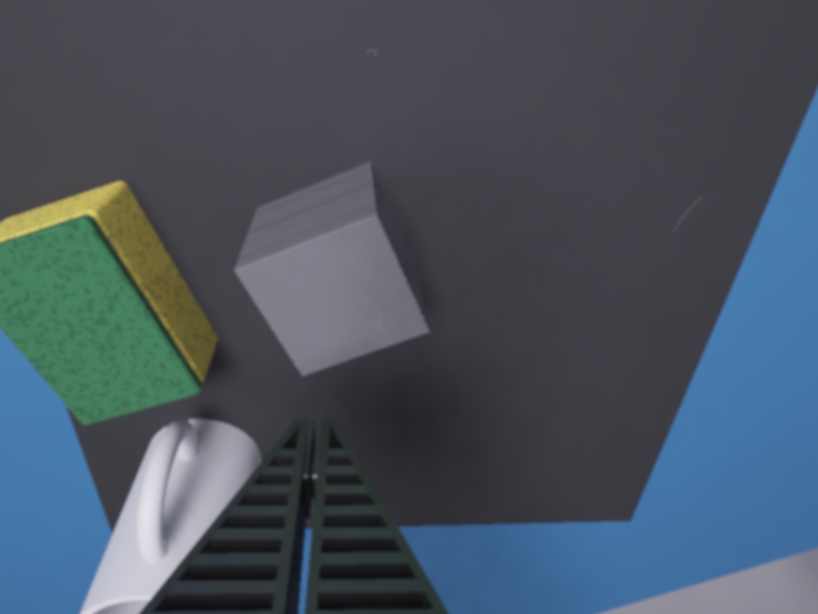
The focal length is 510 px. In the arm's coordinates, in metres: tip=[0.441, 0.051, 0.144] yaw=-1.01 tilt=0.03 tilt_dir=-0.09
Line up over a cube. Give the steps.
Cube: pixel (332, 271)
Going straight down, the gripper lands at: (325, 304)
Gap right in the picture ≈ 0.003 m
Gap up in the picture ≈ 0.014 m
Picture right, in the arm's axes = (cos(yaw), sin(yaw)) = (cos(-1.01), sin(-1.01)) = (0.532, -0.847)
Picture up, in the arm's axes = (-sin(yaw), cos(yaw)) = (0.847, 0.532)
Move = gap right × picture right + gap up × picture up = 0.003 × (0.532, -0.847) + 0.014 × (0.847, 0.532) = (0.013, 0.005) m
Goal = tip + move = (0.441, 0.051) + (0.013, 0.005) = (0.454, 0.056) m
Distance to move = √(0.013² + 0.005²) = 0.014 m
Lined up already (within 0.02 m)? 0.014 < 0.02, so yes
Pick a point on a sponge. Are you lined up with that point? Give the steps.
Sponge: pixel (93, 304)
Going straight down, the gripper lands at: (325, 304)
Gap right in the picture ≈ -0.093 m
Gap up in the picture ≈ -0.010 m
Picture right, in the arm's axes = (cos(yaw), sin(yaw)) = (cos(-1.01), sin(-1.01)) = (0.532, -0.847)
Picture up, in the arm's axes = (-sin(yaw), cos(yaw)) = (0.847, 0.532)
Move = gap right × picture right + gap up × picture up = -0.093 × (0.532, -0.847) + (-0.010) × (0.847, 0.532) = (-0.058, 0.073) m
Goal = tip + move = (0.441, 0.051) + (-0.058, 0.073) = (0.383, 0.124) m
Distance to move = √((-0.058)² + 0.073²) = 0.093 m
Lined up (within 0.02 m)? 0.093 ≥ 0.02, so no
